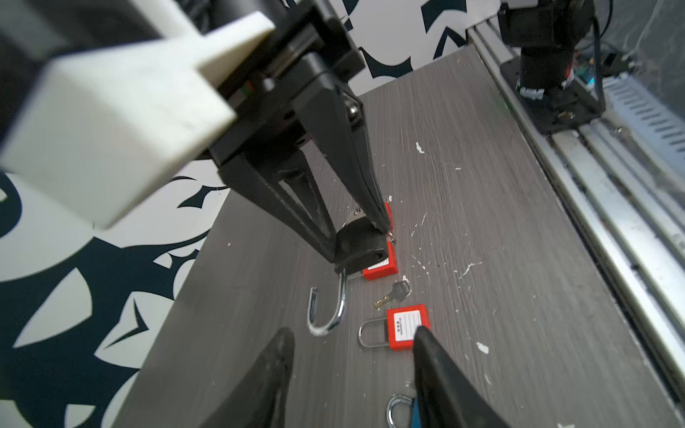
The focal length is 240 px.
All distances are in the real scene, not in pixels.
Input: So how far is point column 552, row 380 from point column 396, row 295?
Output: Close to 15.9 cm.
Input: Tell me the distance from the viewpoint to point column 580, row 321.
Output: Maybe 22.0 cm.
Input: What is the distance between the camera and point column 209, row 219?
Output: Somewhere near 67.4 cm.
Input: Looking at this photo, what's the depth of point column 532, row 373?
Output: I'd say 21.5 cm.
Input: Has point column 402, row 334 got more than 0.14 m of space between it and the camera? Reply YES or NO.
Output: YES
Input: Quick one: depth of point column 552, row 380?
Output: It's roughly 20.8 cm from the lens.
